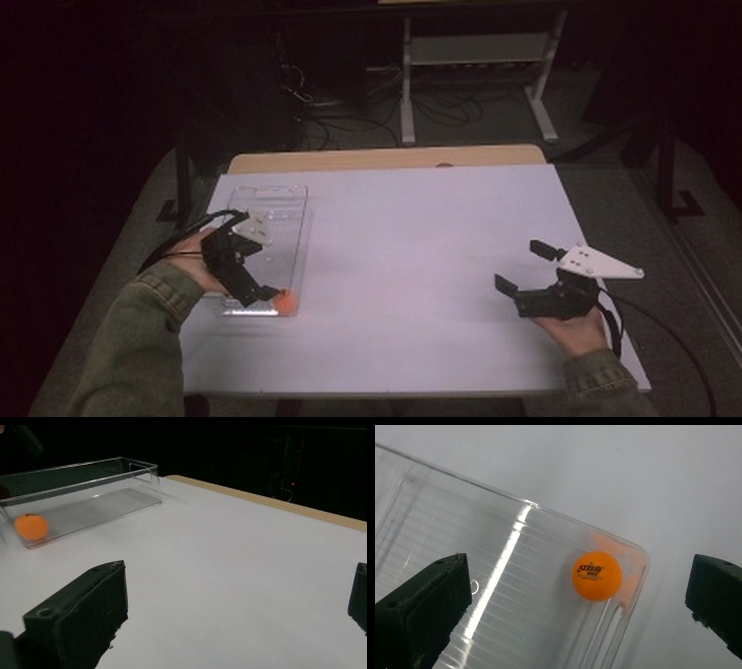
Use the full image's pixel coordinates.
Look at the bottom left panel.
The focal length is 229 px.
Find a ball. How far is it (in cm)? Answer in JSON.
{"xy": [30, 526], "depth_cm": 33.9}
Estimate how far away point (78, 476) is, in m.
0.485
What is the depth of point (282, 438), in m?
1.539
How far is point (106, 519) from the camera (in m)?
0.423
